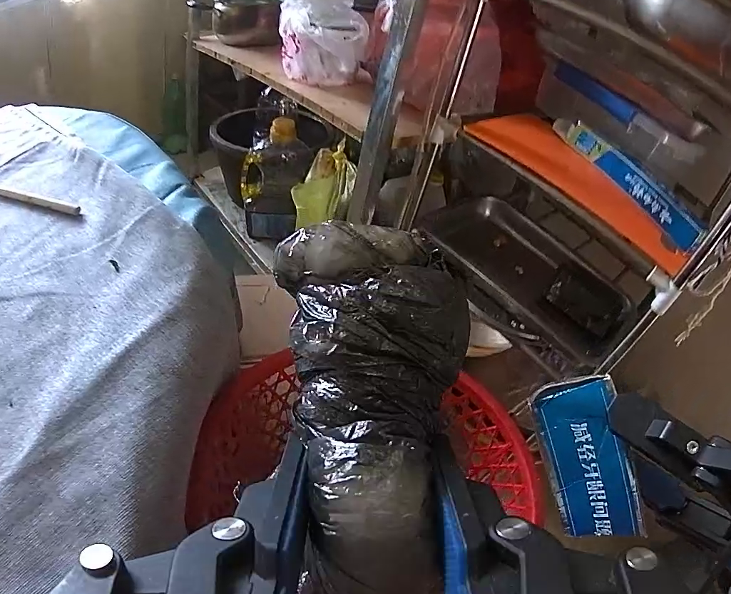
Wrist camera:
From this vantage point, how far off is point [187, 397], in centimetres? It's about 21.9 cm away.
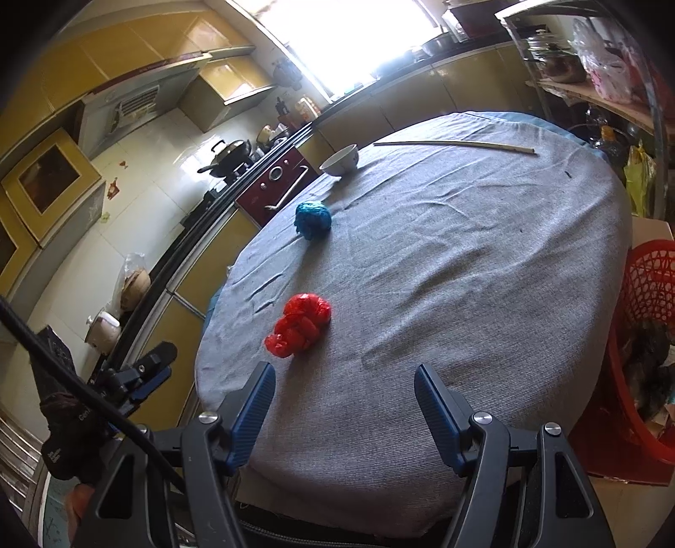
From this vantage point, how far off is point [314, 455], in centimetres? It's about 19.6 cm away.
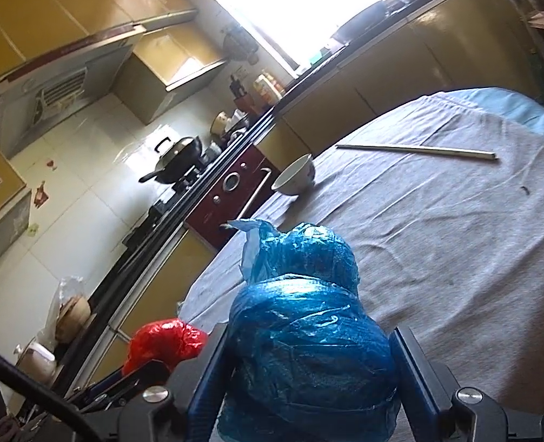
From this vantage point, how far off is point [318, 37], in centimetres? It's about 201.7 cm away.
